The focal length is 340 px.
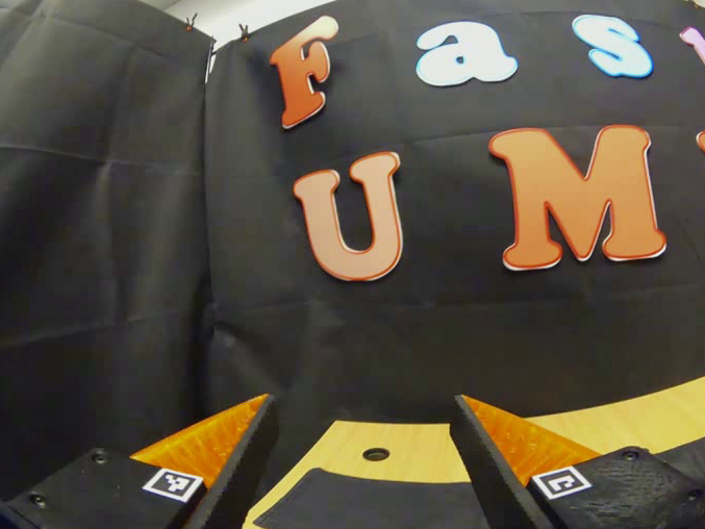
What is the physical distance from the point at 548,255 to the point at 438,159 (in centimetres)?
32.0

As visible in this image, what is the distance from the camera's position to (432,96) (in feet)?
2.108

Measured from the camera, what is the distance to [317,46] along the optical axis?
743mm

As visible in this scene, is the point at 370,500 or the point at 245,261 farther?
the point at 245,261

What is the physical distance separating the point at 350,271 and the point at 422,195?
255 mm

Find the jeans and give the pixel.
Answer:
(373, 511)

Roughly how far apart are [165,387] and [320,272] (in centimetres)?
51.7

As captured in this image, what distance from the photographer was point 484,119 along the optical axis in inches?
23.73

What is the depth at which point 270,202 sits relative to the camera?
0.860m

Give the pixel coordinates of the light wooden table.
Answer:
[664, 418]

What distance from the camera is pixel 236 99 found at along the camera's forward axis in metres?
0.860

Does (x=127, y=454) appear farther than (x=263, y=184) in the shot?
No

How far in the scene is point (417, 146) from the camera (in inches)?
26.49

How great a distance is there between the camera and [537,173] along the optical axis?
567 millimetres

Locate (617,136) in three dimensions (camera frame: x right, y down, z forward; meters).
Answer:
(0.545, -0.297, 0.476)

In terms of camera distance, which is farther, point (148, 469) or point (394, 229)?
point (394, 229)

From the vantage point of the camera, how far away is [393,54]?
66.5cm

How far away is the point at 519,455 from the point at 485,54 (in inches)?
32.53

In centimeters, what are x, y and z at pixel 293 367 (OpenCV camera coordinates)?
(-16.1, 31.4, 85.0)
